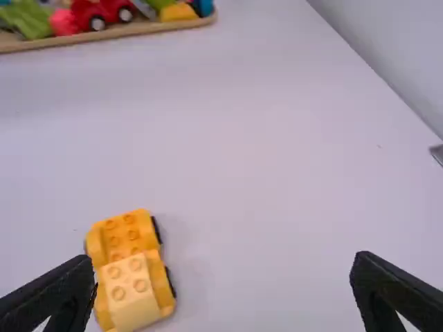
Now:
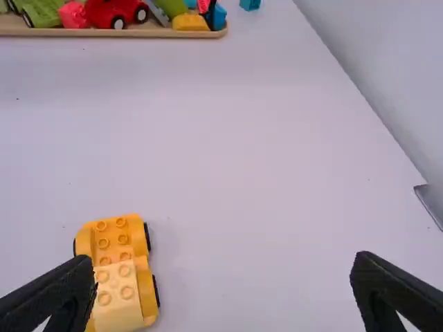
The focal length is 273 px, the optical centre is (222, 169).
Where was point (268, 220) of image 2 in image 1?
[277, 200]
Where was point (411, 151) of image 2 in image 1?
[423, 111]
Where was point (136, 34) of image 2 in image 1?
[125, 33]
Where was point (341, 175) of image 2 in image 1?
[349, 146]
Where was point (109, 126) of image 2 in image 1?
[108, 127]
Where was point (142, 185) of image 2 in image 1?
[146, 180]
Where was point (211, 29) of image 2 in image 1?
[200, 15]
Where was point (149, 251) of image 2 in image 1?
[160, 243]
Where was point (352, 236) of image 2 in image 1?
[367, 207]
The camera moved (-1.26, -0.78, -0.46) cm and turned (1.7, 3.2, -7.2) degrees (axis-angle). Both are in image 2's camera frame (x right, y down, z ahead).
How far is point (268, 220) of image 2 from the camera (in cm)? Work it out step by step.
In image 1: (277, 200)
Lens distortion: small
Without the rotation = (277, 200) rotated by (-1.7, -3.2, 7.2) degrees = (257, 214)
Shift in x = 257 - 268 = -11 px
Pixels from centre = 257 - 222 = 35 px
Depth = (focal length * move right - pixels from centre * move ahead) / shift = (273 * (-1.26) - 35 * (-0.46)) / (-11) = (-343.98 - (-16.1)) / (-11) = -327.88 / (-11) = 29.8 cm
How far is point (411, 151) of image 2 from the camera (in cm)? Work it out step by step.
In image 1: (423, 111)
Lens distortion: small
Without the rotation = (423, 111) rotated by (-1.7, -3.2, 7.2) degrees = (404, 145)
Shift in x = 404 - 411 = -7 px, too small to triangulate
Estimated depth: about 40.1 cm
